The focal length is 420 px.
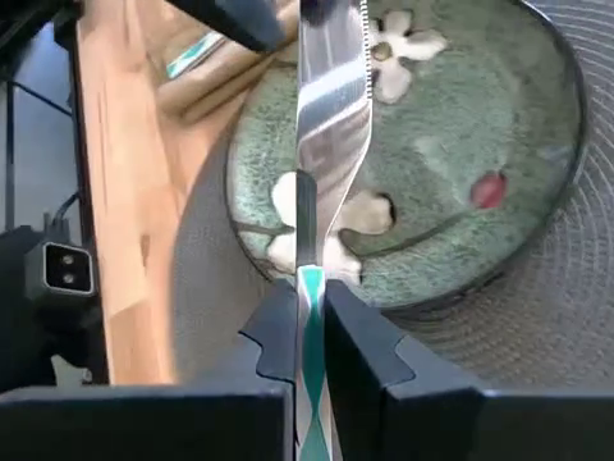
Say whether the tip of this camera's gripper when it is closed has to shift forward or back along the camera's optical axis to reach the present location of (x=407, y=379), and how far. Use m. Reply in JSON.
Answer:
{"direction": "back", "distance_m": 0.049}

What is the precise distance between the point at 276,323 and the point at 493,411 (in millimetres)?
47

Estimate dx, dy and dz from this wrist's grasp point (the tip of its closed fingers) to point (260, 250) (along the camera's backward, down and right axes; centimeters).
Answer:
(-17.9, -0.5, -3.5)

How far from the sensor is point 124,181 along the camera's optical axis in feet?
1.242

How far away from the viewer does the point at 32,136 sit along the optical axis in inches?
77.01

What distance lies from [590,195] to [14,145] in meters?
2.474

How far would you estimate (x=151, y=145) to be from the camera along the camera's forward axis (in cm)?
37.7

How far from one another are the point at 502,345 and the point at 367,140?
0.509 ft

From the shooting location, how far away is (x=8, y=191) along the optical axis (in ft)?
6.265

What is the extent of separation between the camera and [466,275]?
0.229m

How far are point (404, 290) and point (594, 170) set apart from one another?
112mm

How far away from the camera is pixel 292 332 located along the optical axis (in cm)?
7.5

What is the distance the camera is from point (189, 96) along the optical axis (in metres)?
0.353

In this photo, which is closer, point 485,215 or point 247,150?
point 485,215

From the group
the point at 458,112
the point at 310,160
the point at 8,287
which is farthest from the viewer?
the point at 8,287

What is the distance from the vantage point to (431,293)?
0.234 meters

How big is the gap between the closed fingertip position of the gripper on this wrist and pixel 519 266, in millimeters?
153

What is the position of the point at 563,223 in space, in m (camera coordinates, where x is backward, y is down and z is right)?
(-0.217, -0.003, 0.128)

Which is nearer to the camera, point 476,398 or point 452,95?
point 476,398

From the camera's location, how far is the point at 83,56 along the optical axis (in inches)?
18.93

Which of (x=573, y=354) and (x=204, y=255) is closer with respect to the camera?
(x=573, y=354)

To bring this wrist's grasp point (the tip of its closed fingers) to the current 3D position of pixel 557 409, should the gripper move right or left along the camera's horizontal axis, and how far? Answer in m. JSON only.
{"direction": "right", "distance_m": 0.019}

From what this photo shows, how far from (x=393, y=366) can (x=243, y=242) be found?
0.787ft

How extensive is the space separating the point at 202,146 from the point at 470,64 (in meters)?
0.208

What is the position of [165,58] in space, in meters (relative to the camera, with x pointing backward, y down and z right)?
(-0.405, -0.172, -0.142)

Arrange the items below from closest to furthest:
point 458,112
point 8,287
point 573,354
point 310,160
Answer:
1. point 310,160
2. point 573,354
3. point 458,112
4. point 8,287

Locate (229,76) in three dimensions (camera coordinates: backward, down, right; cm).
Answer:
(-33.5, -12.6, -6.4)
